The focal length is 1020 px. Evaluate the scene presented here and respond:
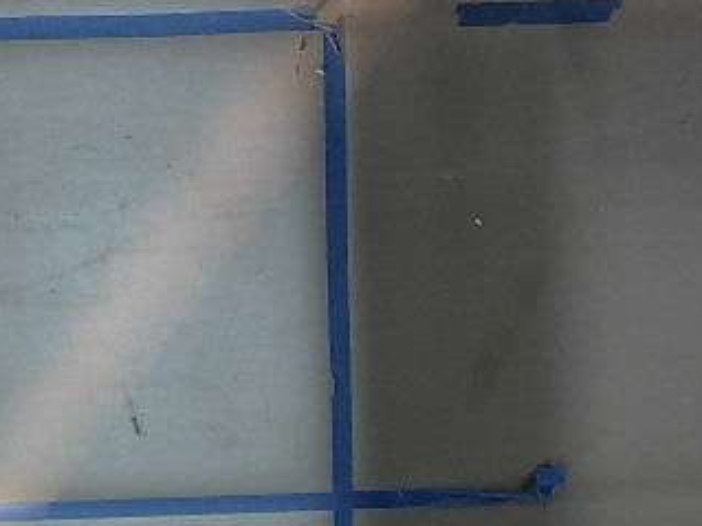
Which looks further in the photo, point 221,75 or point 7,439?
point 7,439

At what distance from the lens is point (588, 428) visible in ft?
1.693

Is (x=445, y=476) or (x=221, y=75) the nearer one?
(x=221, y=75)

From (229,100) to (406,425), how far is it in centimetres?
18.2

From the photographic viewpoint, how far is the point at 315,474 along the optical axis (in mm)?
516

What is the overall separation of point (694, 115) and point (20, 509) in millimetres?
379

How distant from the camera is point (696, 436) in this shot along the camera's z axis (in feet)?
1.707

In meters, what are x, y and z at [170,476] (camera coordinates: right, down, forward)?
(-0.090, 0.107, 0.513)

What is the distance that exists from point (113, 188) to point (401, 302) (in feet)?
0.483

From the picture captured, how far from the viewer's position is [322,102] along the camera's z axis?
18.30 inches

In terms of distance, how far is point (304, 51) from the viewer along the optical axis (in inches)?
18.03

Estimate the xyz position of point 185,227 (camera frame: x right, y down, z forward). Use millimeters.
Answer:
(-78, -17, 478)

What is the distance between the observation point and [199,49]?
455 millimetres

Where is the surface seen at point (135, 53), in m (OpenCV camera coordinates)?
(-0.098, -0.095, 0.455)

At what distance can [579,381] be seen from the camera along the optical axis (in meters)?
0.509

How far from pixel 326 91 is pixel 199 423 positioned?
0.175m

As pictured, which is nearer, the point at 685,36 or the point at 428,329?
the point at 685,36

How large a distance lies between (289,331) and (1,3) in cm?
20.1

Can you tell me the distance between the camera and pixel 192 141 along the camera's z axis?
1.532ft

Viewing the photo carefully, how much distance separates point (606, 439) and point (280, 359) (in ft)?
0.549

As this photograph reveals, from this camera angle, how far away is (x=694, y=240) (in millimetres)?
492
